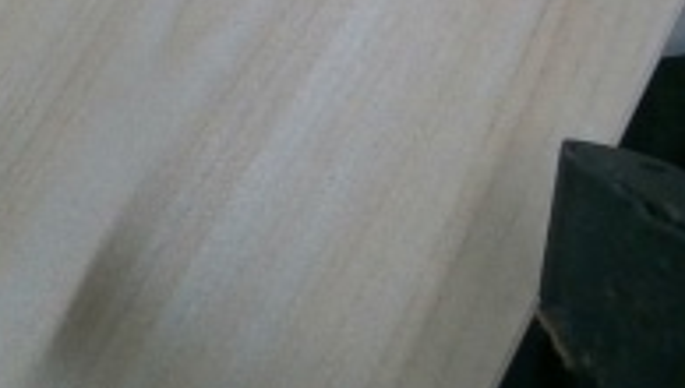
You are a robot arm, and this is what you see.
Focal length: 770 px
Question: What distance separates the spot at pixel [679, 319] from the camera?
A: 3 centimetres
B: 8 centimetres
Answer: B: 8 centimetres

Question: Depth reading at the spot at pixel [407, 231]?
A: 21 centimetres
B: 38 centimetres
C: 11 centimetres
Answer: C: 11 centimetres

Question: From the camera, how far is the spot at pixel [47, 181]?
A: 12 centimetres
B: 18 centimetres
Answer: A: 12 centimetres

